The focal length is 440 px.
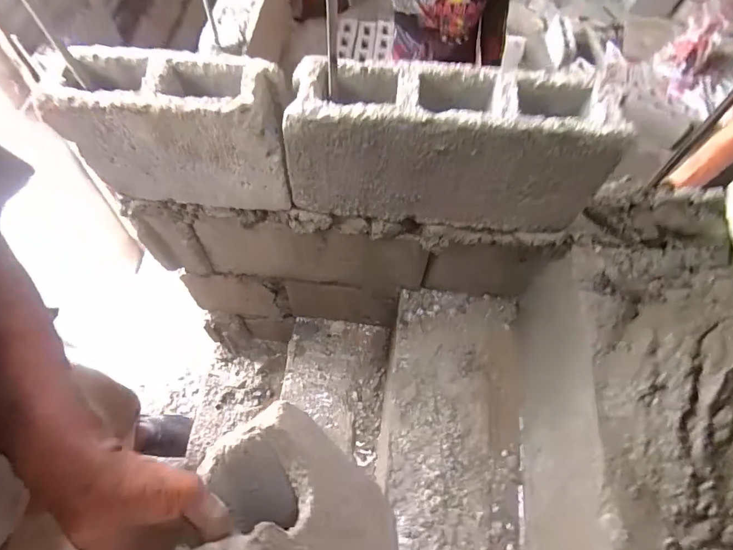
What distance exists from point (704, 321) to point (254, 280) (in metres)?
0.73

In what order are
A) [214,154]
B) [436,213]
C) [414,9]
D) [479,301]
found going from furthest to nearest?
[414,9] → [479,301] → [436,213] → [214,154]

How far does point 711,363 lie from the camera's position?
0.53 m

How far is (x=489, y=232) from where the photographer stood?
66.4 centimetres

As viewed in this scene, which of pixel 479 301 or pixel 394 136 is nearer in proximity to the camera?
pixel 394 136

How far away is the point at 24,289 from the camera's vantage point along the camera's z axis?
0.36 metres

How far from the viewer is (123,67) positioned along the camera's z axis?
21.27 inches

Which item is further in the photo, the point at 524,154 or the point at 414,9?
the point at 414,9

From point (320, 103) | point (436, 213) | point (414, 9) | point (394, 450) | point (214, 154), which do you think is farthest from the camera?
point (414, 9)

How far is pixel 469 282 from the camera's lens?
2.838 feet

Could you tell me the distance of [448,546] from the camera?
66.8cm

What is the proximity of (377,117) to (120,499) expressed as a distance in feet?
1.43

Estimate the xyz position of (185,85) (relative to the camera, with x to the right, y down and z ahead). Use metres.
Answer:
(-0.230, -0.240, 0.552)

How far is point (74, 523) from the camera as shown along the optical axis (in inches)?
12.29

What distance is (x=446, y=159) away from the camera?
543mm

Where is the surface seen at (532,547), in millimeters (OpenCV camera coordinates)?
(248, 407, 667)

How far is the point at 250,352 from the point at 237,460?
32.47 inches

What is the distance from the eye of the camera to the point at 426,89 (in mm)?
534

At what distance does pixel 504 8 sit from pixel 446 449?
1529 millimetres

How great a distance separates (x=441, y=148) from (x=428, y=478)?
513mm

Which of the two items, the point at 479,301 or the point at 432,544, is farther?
the point at 479,301

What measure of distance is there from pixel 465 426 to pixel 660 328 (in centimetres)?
33.2

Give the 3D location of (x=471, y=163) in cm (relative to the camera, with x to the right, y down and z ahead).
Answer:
(12.7, -13.7, 54.3)
